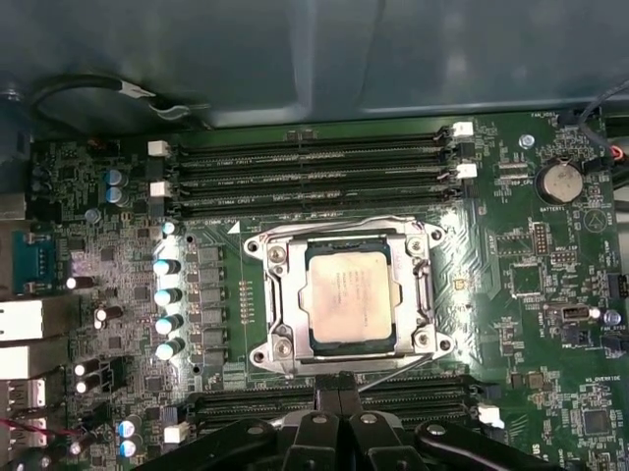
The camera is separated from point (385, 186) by 20 centimeters.
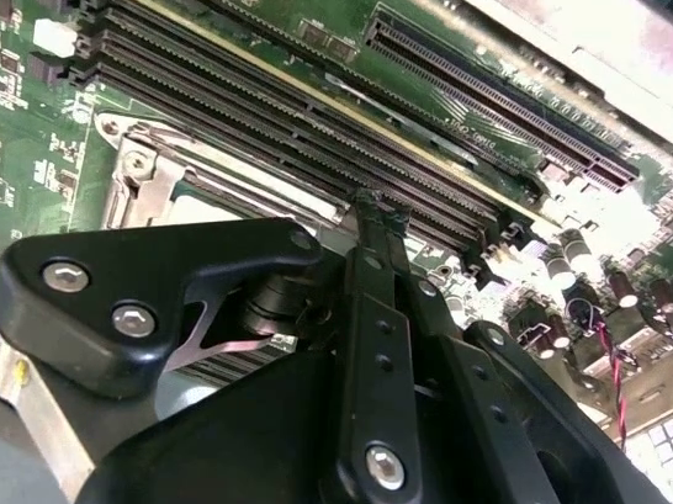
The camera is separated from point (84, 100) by 15 centimeters.
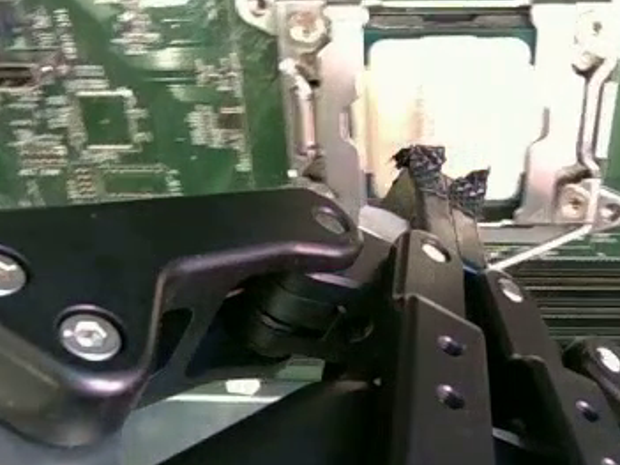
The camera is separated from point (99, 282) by 8 centimeters.
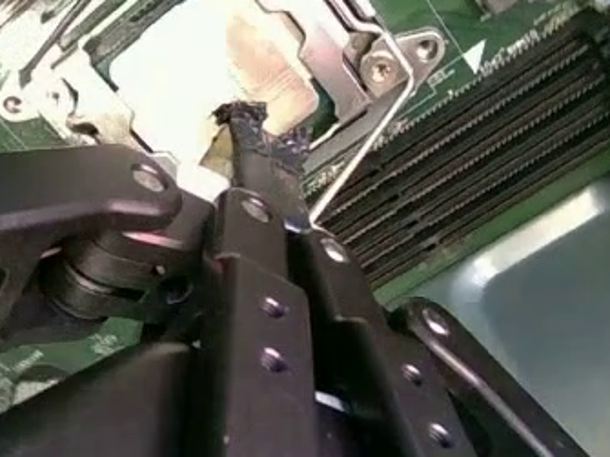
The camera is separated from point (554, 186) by 21 centimeters.
